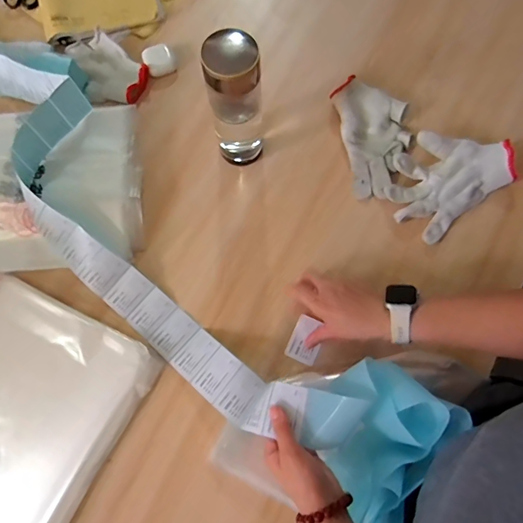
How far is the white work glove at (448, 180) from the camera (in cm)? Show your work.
Edges: (396, 221), (509, 140)
Actual span ≈ 19.8 cm
Span in the image = √((509 - 396)² + (221 - 140)²) = 139 px
Focal length ≈ 400 px
Depth = focal length · actual span / span in the image = 400 · 19.8 / 139 = 57.0 cm
